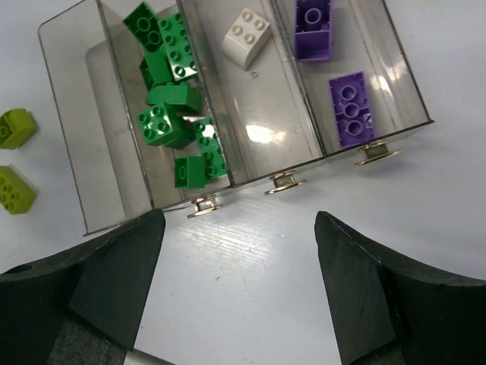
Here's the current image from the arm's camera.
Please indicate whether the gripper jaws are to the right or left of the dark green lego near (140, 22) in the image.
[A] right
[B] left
[A]
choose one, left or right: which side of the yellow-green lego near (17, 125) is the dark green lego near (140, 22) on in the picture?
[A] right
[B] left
[A]
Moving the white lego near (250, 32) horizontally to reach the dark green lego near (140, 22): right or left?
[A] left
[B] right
[A]
